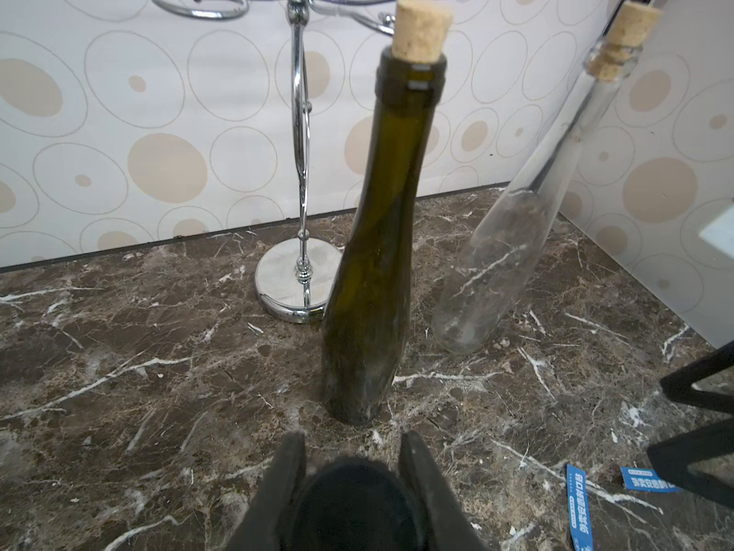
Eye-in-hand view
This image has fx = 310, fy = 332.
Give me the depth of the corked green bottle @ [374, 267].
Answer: 19.0 centimeters
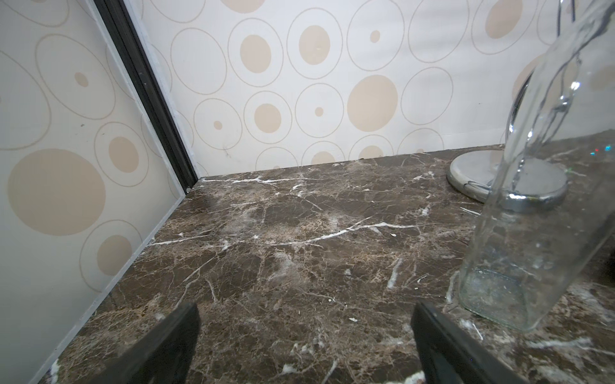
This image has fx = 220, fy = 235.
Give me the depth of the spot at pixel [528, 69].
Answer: 41.9 centimeters
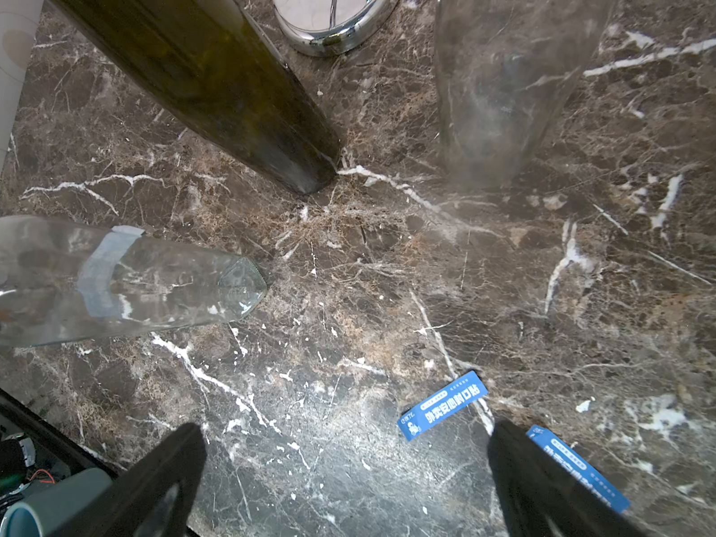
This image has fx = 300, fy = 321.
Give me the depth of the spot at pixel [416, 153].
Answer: 28.3 centimeters
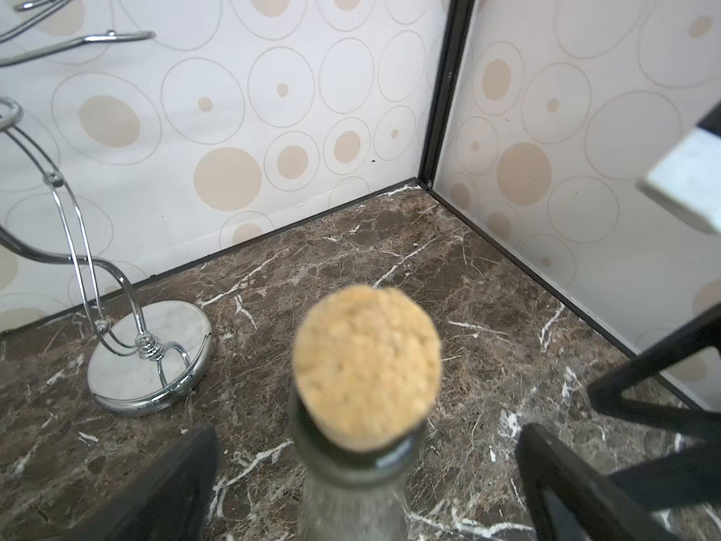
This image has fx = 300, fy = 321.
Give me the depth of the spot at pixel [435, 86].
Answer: 59.3 centimeters
